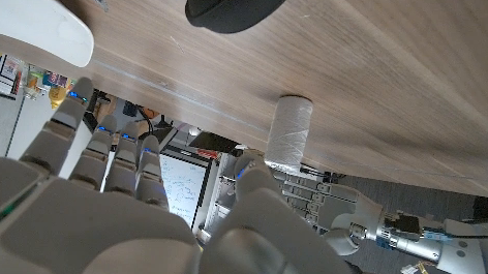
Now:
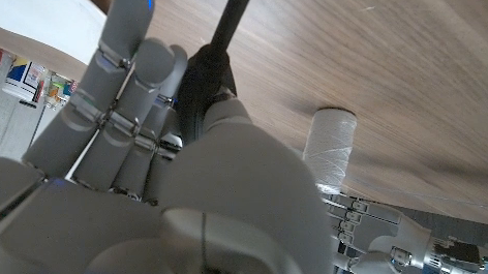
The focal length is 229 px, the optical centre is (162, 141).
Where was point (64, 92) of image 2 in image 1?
[43, 82]
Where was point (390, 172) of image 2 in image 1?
[348, 148]
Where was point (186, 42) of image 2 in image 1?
[157, 40]
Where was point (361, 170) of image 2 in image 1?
[325, 147]
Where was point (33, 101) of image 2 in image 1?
[12, 94]
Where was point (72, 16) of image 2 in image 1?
[46, 16]
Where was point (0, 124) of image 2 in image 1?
out of view
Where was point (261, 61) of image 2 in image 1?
[225, 56]
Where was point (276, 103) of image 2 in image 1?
[244, 92]
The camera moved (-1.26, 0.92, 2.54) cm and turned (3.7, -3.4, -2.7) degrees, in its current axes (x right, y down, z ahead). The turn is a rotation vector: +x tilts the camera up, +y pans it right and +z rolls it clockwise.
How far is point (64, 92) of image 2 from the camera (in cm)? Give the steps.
Same point in image 1: (43, 82)
Lens distortion: small, but non-square pixels can throw off triangulation
Depth by eye ≈ 130.8 cm
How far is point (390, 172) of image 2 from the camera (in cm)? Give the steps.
Same point in image 1: (348, 148)
Lens distortion: small
Corrected for the turn = (348, 148) rotated by (-3.7, 3.4, 2.7) degrees = (372, 173)
Parallax in x = 372 − 390 = -18 px
Pixels from centre = 372 − 162 = 210 px
Depth = (focal length × move right − pixels from centre × move ahead) ÷ parallax = (229 × (-1.26) − 210 × 2.54) ÷ (-18) = (-288.54 − 533.4) ÷ (-18) = -821.94 ÷ (-18) = 45.7 cm
